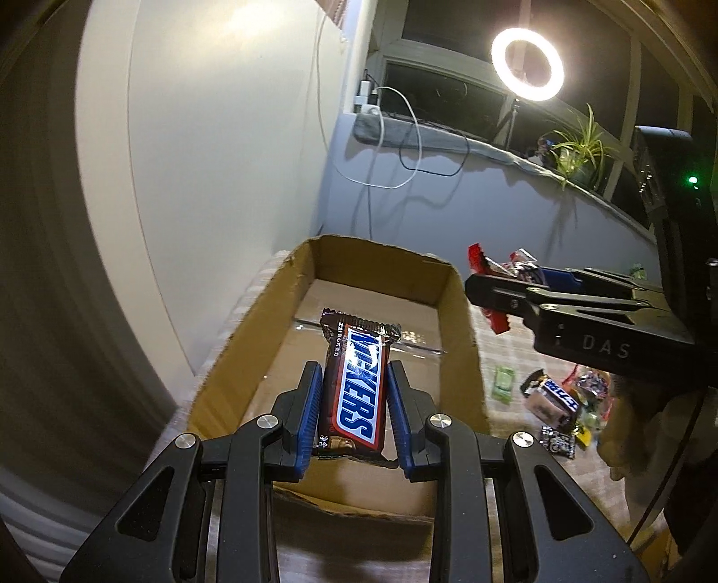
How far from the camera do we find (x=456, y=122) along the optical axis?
116.2cm

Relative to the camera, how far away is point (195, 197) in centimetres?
18.2

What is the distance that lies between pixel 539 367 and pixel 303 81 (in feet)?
1.665

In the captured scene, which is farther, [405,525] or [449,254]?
[449,254]

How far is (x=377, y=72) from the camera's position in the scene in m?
1.018

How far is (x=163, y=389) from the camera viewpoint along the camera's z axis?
0.549 feet

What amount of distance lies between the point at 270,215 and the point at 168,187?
0.725 ft

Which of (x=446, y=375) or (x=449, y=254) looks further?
(x=449, y=254)

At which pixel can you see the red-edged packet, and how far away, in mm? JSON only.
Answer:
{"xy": [483, 265], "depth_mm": 152}

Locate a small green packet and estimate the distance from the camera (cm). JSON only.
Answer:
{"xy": [504, 381], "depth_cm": 24.9}

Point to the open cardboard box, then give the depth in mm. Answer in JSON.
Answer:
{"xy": [465, 323], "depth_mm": 232}

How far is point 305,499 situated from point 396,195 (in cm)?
72.6

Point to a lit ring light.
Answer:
(526, 64)

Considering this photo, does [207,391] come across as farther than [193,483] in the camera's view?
Yes

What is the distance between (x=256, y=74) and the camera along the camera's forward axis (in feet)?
0.635

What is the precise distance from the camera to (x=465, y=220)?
71.9 centimetres

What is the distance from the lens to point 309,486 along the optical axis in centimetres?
15.4

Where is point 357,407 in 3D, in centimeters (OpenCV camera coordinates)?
(0.1, 4.1, 9.9)

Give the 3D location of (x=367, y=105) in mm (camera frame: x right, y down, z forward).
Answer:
(39, -574, 676)

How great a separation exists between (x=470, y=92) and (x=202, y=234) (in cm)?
149.1

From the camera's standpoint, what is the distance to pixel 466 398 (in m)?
0.183
